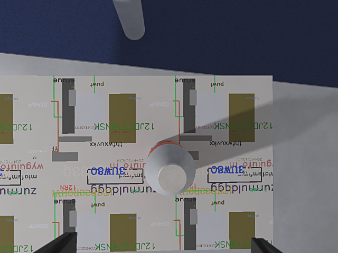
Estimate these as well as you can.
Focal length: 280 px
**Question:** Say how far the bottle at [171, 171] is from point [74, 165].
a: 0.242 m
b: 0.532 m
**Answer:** a

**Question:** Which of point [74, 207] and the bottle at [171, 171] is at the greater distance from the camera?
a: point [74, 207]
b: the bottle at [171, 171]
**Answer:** a

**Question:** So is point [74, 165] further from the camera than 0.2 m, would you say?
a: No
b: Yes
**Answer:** b

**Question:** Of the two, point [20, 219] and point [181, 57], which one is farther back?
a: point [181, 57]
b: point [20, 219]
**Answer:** a

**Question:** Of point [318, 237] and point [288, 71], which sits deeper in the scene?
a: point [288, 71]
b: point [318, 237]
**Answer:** a

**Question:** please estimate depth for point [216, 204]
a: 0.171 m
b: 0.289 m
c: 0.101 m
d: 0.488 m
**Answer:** d

